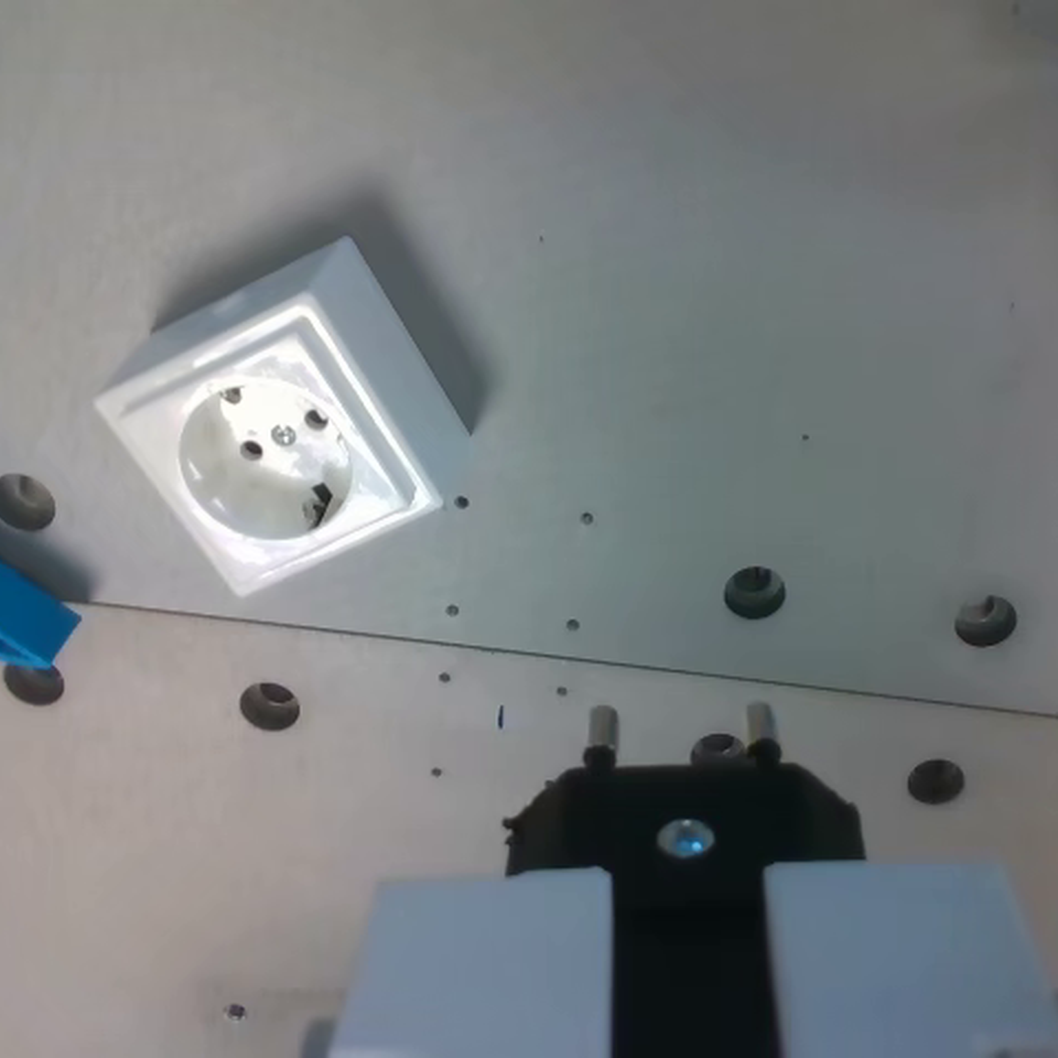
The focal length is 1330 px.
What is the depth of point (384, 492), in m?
0.323
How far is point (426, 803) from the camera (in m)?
0.432
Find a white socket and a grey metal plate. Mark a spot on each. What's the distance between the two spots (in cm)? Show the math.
White socket: pixel (245, 406), depth ≈ 32.8 cm
Grey metal plate: pixel (761, 285), depth ≈ 35.5 cm
Difference in the image plane ≈ 13.3 cm
Depth difference = 35.5 − 32.8 = 2.7 cm
Straight-line distance = √(difference in the image plane² + depth difference²) = √(13.3² + 2.7²) = 13.6 cm
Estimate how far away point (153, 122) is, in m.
0.335
